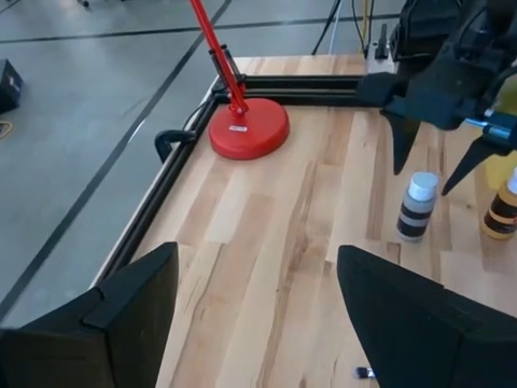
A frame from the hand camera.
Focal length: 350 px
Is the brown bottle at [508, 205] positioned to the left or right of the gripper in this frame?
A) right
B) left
A) right
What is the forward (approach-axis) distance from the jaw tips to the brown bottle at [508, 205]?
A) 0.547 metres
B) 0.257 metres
B) 0.257 metres
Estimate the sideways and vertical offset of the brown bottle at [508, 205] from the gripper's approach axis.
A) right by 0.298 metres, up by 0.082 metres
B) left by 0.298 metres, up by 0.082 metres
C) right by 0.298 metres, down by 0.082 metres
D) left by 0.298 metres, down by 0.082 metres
C) right by 0.298 metres, down by 0.082 metres
